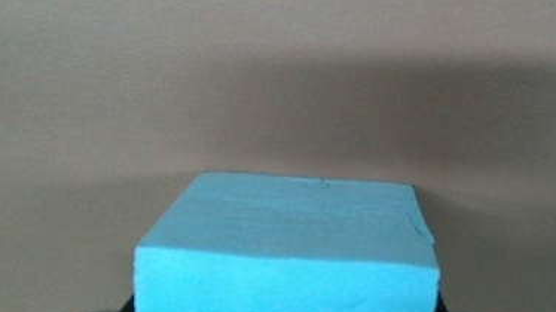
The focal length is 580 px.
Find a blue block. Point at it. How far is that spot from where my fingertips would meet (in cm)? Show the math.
Where the fingertips would meet: at (297, 281), depth ≈ 16.4 cm
Blue block: at (287, 291), depth ≈ 11.5 cm
Ahead = object depth - fingertip depth = 11.5 - 16.4 = -4.9 cm
Right of the fingertips ≈ 0.1 cm
Down from the fingertips ≈ -1.6 cm
Total distance = √(ahead² + right² + down²) = √((-4.9)² + 0.1² + (-1.6)²) = 5.2 cm
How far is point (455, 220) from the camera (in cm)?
17.4
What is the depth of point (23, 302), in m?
0.18
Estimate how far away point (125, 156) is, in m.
0.17
